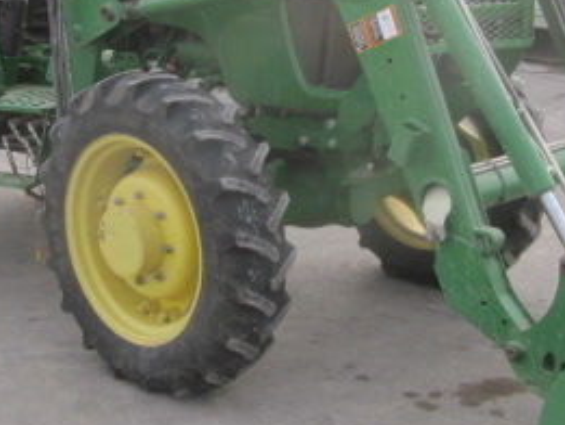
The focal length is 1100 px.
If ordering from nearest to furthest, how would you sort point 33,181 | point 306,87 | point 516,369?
point 516,369
point 306,87
point 33,181

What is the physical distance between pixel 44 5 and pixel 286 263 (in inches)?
102

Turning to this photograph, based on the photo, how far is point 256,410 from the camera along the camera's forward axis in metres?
3.75

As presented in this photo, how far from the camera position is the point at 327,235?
5835mm

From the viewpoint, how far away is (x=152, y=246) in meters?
3.73

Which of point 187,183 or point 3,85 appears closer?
point 187,183

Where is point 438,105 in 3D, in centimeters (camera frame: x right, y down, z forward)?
(46, -32, 325)

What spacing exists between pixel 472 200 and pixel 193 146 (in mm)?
898

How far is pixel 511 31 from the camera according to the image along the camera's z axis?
410cm

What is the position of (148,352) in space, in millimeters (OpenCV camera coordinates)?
(-456, 473, 3773)

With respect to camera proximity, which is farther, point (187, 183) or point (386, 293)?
point (386, 293)

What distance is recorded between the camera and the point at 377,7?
337 centimetres

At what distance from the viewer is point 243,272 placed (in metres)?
3.44

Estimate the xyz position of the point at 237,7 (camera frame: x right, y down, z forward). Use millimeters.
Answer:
(-163, -736, 3937)

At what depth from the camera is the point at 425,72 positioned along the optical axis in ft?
10.8

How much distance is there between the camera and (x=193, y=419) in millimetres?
3667

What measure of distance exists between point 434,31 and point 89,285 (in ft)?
4.98

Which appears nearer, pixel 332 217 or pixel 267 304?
pixel 267 304

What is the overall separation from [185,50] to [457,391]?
1.67 metres

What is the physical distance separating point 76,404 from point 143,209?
0.70 meters

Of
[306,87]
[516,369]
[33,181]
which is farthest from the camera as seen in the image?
[33,181]

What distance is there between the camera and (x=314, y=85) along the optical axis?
3967 millimetres
